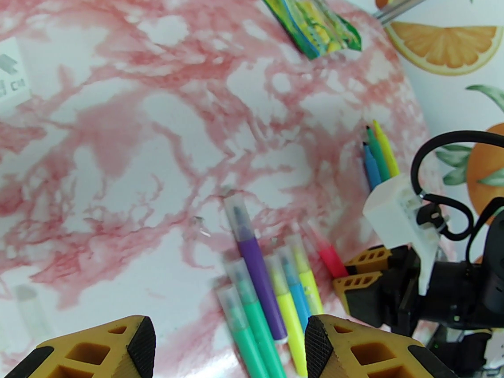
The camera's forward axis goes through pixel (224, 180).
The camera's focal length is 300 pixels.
Work out the vector from the gripper's fingertips to the green snack packet, giving x, y, z in centimetres along the camera axes x right, y forward, z up.

12.3, 25.0, 24.1

